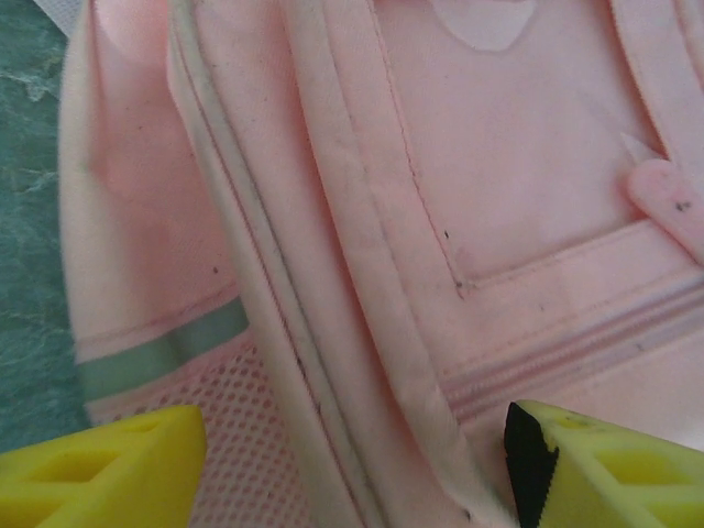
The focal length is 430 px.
**What is the remaining forward travel for the fingers to reach the backpack at x=495, y=165?**
~1.7 in

**How far must the end effector travel sideways and vertically to aim directly at the backpack at x=495, y=165?**
right by 1.4 in, up by 1.8 in

